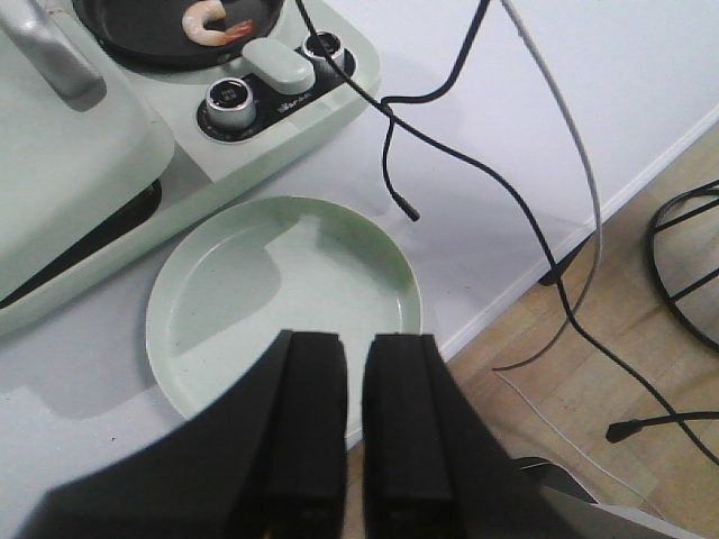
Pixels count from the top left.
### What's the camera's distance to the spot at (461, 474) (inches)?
2.9

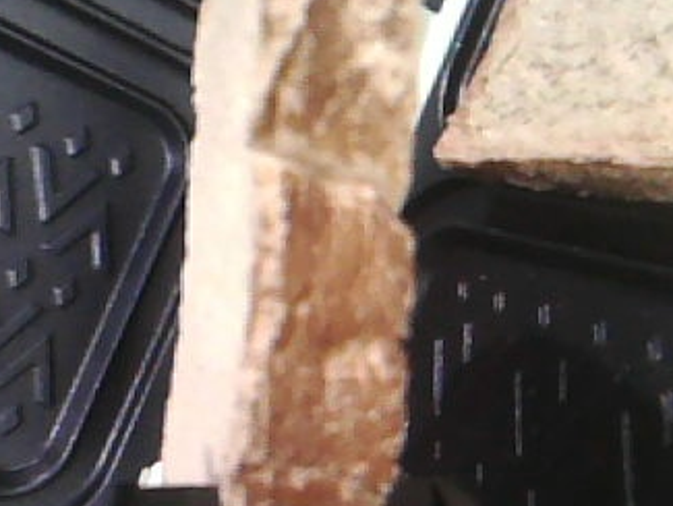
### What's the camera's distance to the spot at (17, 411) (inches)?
9.2

